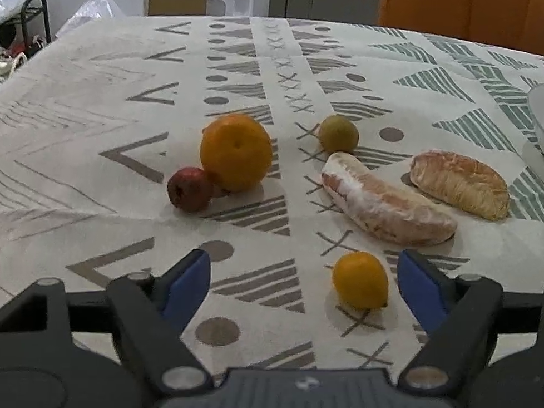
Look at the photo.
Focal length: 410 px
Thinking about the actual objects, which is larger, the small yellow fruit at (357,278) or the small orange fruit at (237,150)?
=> the small orange fruit
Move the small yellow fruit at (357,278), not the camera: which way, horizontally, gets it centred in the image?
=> left
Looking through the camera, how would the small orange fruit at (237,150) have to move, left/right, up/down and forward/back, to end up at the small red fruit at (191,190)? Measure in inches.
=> left by 0.9 inches / down by 0.8 inches / back by 0.4 inches
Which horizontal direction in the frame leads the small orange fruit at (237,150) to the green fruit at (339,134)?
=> right
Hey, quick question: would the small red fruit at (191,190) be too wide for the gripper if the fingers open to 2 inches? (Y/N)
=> N
